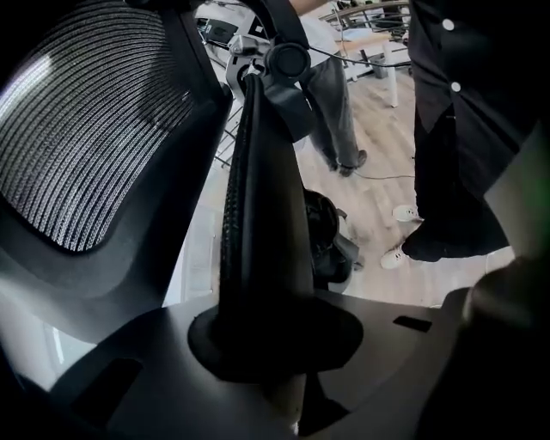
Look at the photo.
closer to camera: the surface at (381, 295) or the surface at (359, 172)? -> surface at (381, 295)
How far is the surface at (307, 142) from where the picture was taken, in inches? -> 48.8
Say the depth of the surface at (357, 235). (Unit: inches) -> 30.6
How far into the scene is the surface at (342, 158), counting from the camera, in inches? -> 30.8
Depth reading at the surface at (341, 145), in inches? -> 27.6
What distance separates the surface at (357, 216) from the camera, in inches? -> 31.8
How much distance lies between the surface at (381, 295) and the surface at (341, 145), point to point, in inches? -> 37.6
